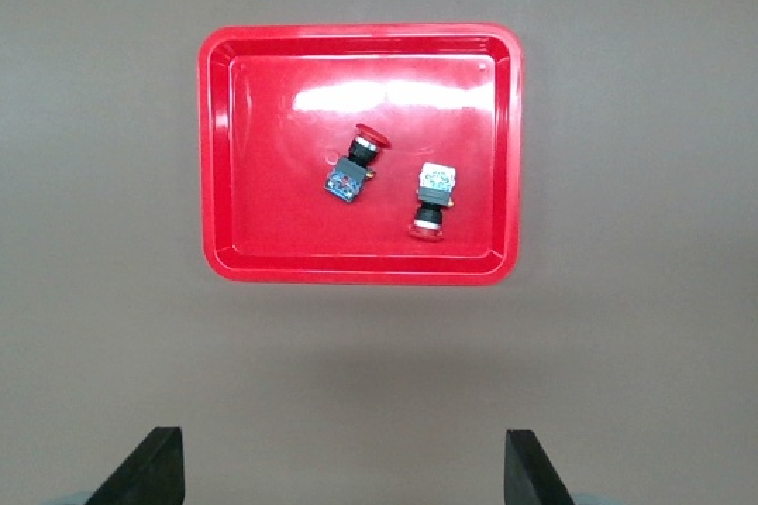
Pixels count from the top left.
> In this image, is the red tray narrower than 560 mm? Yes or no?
yes
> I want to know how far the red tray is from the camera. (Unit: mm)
577 mm
